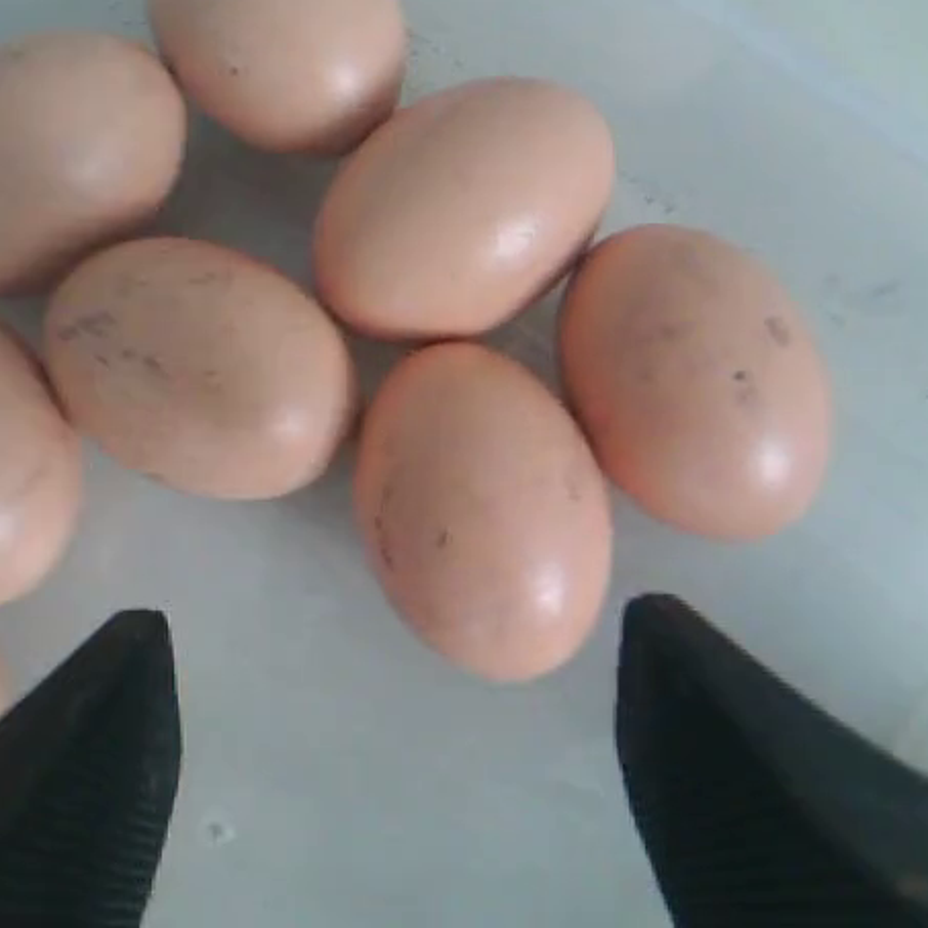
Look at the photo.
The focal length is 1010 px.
The physical width of the egg at x=697, y=384 comes out to 42 mm.
From the look of it, the egg at x=697, y=384 is 168 mm from the camera.
